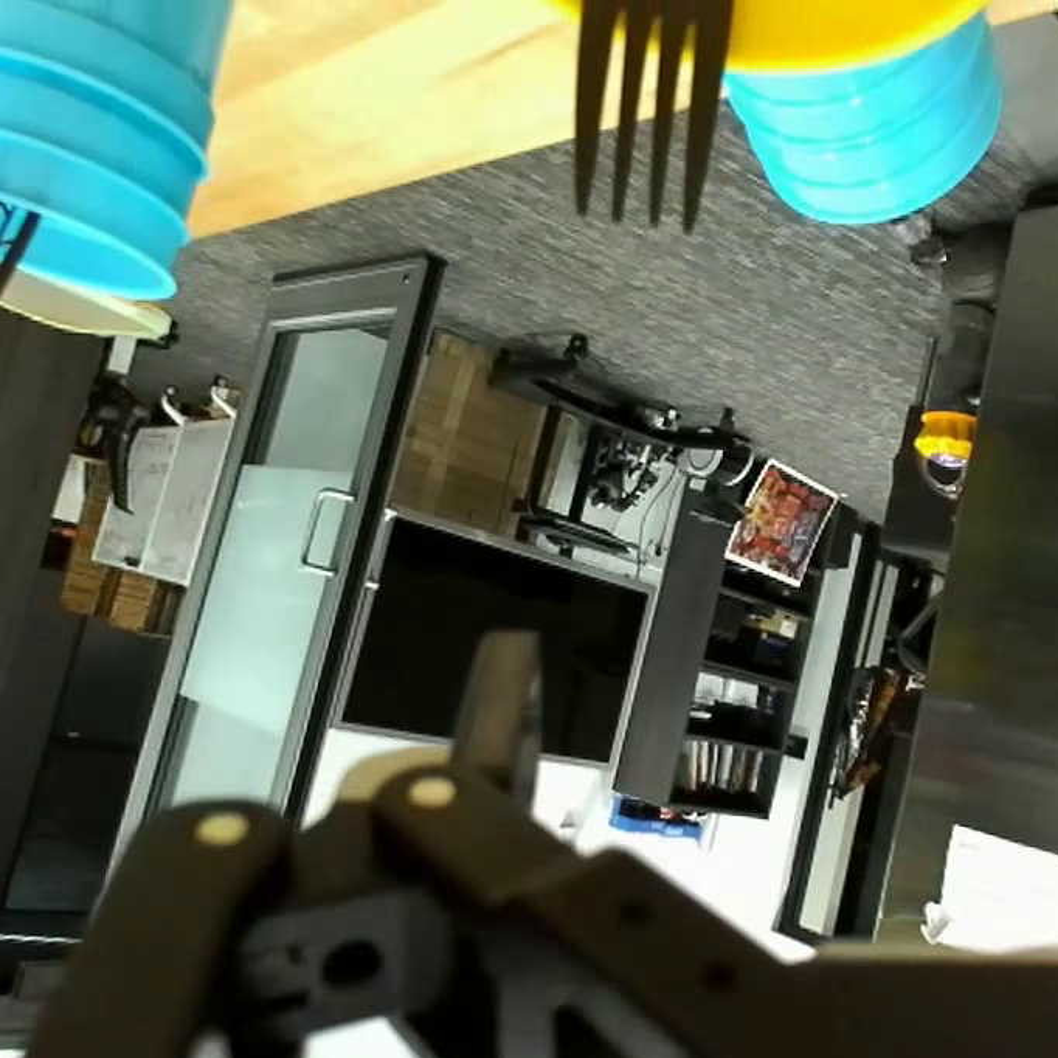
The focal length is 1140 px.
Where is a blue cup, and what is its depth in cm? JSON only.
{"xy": [869, 134], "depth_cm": 31.5}
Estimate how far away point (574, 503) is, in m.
4.36
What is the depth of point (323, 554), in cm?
358.6
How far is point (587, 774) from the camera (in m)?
4.31
